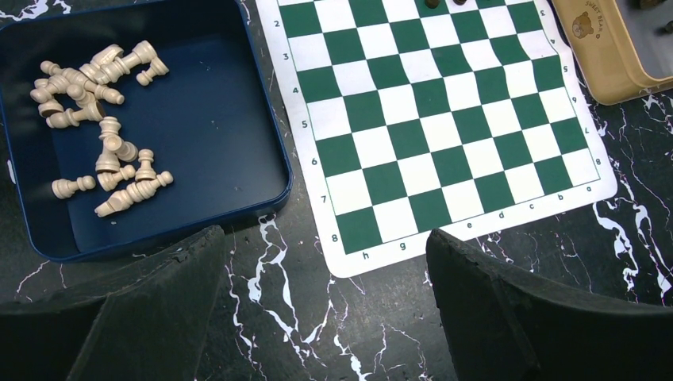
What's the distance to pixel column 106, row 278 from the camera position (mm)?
About 89 millimetres.

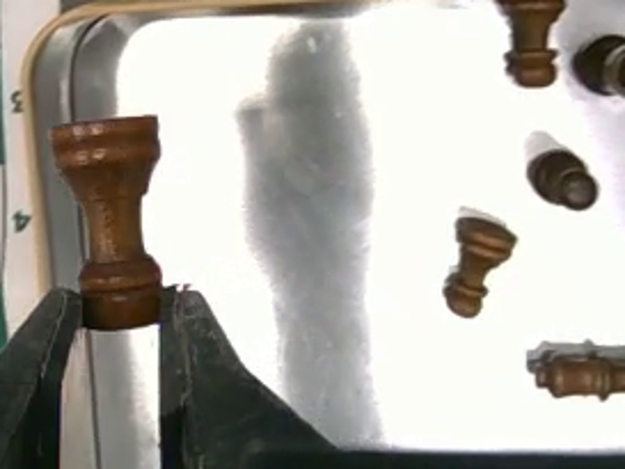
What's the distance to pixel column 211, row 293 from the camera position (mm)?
About 302 millimetres.

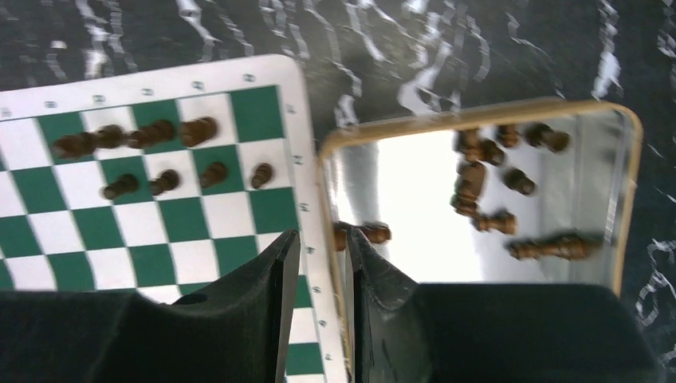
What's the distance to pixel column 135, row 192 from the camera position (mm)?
About 269 millimetres.

